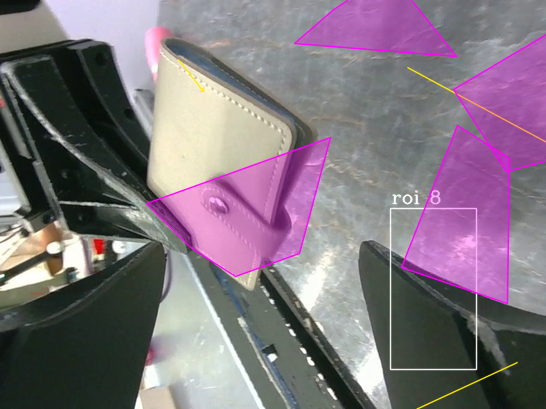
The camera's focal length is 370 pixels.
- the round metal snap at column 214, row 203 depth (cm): 17
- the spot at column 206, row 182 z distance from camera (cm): 17
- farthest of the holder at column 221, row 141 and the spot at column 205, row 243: spot at column 205, row 243
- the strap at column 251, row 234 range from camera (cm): 17
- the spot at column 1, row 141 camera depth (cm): 19
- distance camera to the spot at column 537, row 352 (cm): 5
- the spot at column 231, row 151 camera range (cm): 15
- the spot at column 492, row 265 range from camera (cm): 21
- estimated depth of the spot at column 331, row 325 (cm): 32
